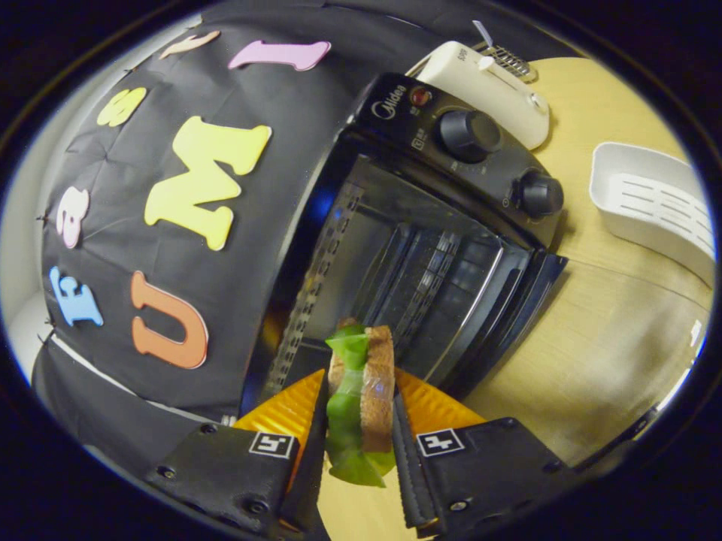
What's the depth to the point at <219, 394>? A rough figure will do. About 24 inches.
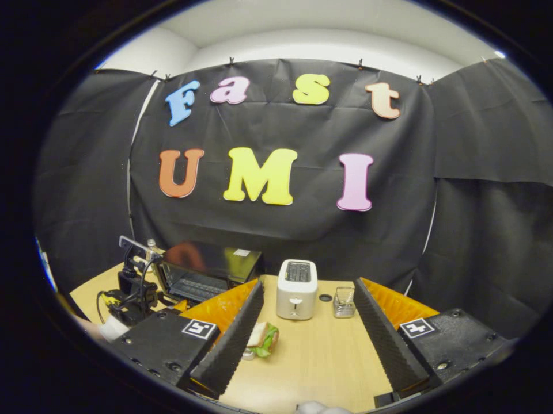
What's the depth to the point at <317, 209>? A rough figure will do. About 33 inches.
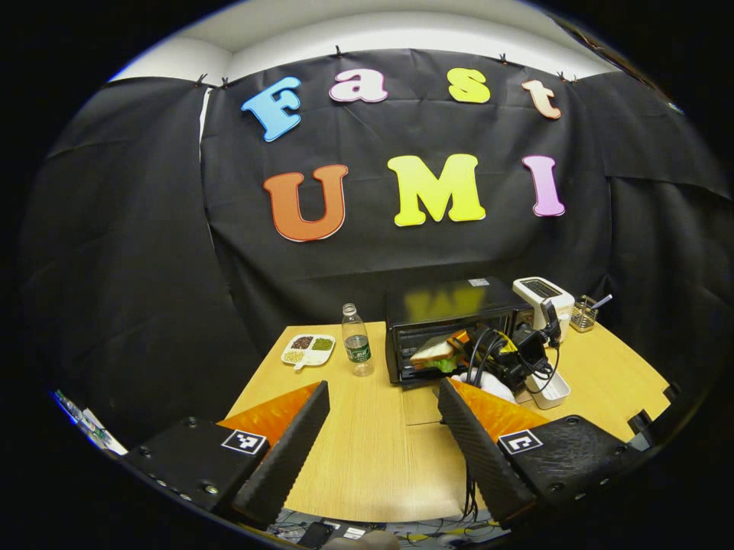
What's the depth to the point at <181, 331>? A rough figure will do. About 25 inches.
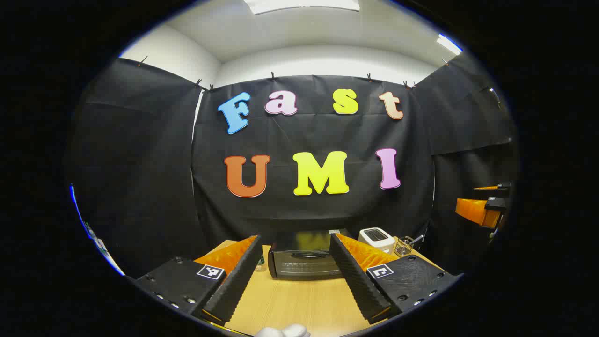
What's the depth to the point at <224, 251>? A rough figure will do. About 4 inches.
